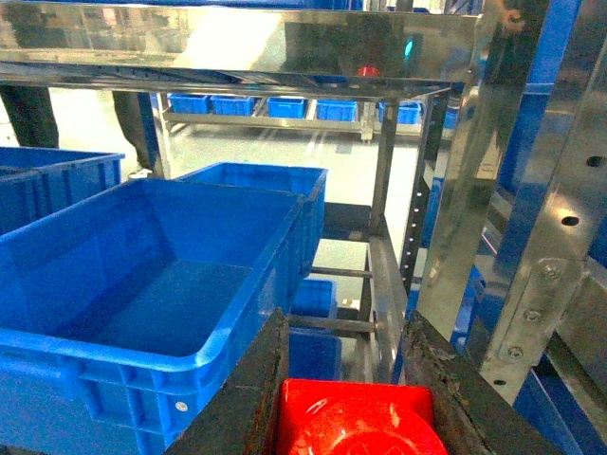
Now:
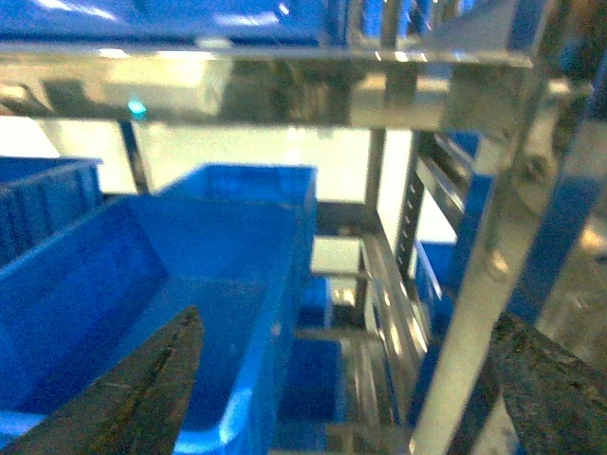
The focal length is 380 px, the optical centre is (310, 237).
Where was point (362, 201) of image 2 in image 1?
[369, 205]
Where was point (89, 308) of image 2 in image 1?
[98, 277]
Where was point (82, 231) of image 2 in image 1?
[97, 203]
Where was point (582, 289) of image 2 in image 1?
[551, 257]
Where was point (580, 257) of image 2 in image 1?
[547, 222]
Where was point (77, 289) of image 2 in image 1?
[88, 256]
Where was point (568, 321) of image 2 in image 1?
[540, 291]
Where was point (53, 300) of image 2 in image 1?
[66, 262]
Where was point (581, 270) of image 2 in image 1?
[549, 237]
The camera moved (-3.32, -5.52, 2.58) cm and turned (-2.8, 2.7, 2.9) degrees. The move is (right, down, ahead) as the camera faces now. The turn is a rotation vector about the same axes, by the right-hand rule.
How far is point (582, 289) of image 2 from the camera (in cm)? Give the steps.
In image 1: (551, 257)
Lens distortion: small
With the camera's turn undone = (551, 257) rotated by (2.8, -2.7, -2.9) degrees = (527, 227)
Shift in y = 227 - 289 = -62 px
Pixels from centre = 227 - 237 = -10 px
Depth = (focal length * move down - pixels from centre * move ahead) / shift = (380 * (-5.52) - (-10) * 2.58) / (-62) = (-2097.6 - (-25.8)) / (-62) = -2071.8 / (-62) = 33.4 cm
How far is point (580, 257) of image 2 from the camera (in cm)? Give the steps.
In image 1: (547, 222)
Lens distortion: small
With the camera's turn undone = (547, 222) rotated by (2.8, -2.7, -2.9) degrees = (522, 193)
Shift in y = 193 - 257 = -64 px
Pixels from centre = 193 - 237 = -44 px
Depth = (focal length * move down - pixels from centre * move ahead) / shift = (380 * (-5.52) - (-44) * 2.58) / (-64) = (-2097.6 - (-113.52)) / (-64) = -1984.08 / (-64) = 31.0 cm
